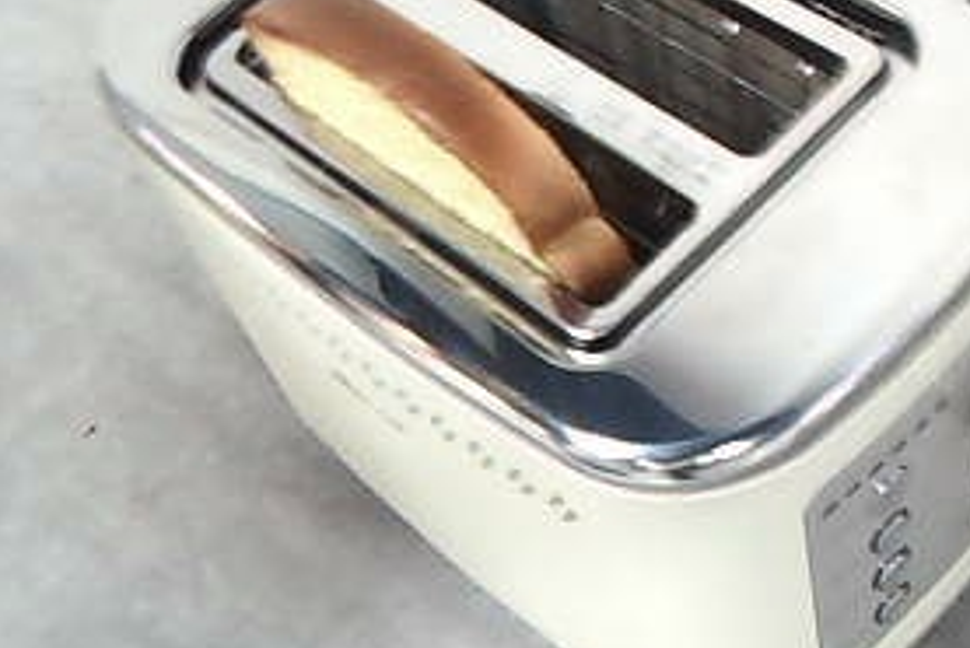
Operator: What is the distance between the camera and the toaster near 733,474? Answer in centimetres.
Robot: 33.7 cm
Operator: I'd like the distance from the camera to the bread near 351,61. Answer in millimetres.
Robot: 346 mm
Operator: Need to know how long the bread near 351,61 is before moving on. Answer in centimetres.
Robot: 10.4 cm
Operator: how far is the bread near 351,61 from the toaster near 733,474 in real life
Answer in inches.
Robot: 4.8 in
